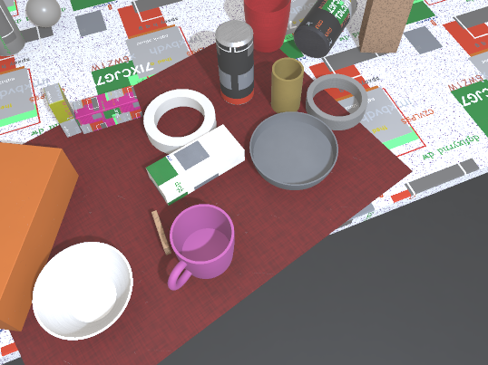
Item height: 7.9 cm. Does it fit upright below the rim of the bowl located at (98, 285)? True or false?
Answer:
False.
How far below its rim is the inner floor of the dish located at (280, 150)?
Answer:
About 1.7 cm.
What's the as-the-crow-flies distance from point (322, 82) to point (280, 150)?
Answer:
About 13.9 cm.
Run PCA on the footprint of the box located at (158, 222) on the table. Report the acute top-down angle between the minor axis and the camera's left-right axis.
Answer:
About 19°.
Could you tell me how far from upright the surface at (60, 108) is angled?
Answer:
About 0°.
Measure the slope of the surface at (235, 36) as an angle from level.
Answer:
About 0°.
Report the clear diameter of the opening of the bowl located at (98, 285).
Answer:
About 11.0 cm.
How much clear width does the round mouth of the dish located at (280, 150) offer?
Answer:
About 12.3 cm.
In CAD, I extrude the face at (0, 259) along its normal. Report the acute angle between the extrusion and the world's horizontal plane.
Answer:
About 90°.
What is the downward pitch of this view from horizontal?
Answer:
About 61°.
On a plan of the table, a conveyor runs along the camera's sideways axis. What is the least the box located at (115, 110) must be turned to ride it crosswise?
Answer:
About 72°.
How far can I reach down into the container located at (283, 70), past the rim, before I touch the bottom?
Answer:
About 7.6 cm.
